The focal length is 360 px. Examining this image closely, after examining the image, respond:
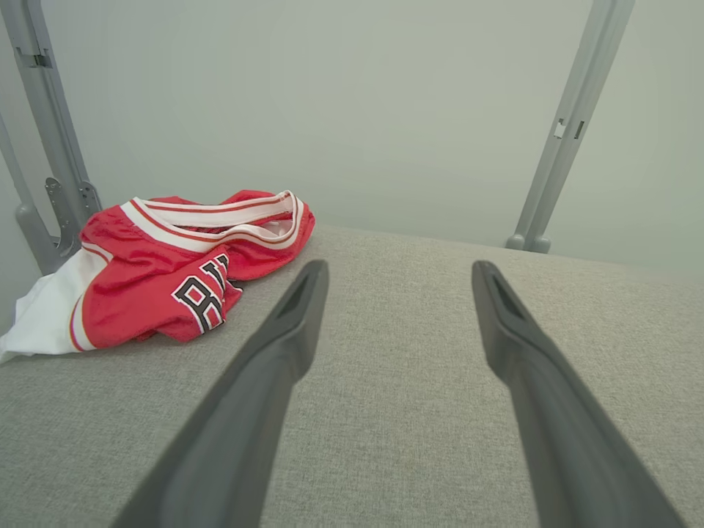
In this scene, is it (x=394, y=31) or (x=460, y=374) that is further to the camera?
(x=394, y=31)

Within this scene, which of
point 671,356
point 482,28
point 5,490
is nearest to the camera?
point 5,490

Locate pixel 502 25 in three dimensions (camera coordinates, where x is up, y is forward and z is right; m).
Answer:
(0.392, 0.539, 0.245)

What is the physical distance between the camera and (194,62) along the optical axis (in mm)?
633

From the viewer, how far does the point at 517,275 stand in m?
0.401

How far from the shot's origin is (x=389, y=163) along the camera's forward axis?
689mm

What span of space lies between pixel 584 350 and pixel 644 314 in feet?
0.419

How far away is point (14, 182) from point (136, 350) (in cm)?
58.6

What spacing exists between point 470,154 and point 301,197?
1.153ft

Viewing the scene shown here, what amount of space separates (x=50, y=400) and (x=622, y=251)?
0.949m

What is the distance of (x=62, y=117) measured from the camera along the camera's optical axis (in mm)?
708

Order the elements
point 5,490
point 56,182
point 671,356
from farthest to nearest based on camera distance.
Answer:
point 56,182 > point 671,356 > point 5,490

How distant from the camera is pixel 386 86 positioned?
0.615 m

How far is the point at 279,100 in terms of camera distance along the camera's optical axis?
652 millimetres

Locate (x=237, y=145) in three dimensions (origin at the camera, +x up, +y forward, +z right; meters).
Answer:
(0.231, 0.708, -0.221)

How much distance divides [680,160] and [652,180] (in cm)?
6.1

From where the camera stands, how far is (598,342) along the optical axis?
0.313 meters

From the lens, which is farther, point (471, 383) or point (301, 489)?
point (471, 383)

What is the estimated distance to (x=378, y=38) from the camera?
1.890 feet

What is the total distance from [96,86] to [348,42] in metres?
0.478

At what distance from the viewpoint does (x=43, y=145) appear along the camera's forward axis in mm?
691

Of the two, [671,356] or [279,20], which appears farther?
[279,20]

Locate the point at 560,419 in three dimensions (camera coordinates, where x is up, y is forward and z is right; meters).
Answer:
(-0.029, 0.062, 0.038)
